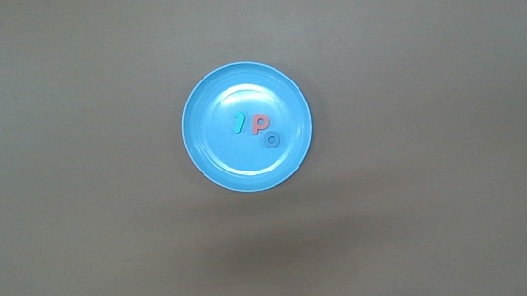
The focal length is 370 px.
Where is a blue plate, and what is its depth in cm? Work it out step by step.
Pixel: (248, 125)
Edge pixels: (182, 126), (311, 126)
Span in the image = 311 − 182 = 129 px
Real span ≈ 19.6 cm
Depth = focal length × real span ÷ span in the image = 370 × 19.6 ÷ 129 = 56.2 cm
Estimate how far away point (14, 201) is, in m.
0.612
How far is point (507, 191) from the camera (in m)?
0.614
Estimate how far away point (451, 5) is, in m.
0.556
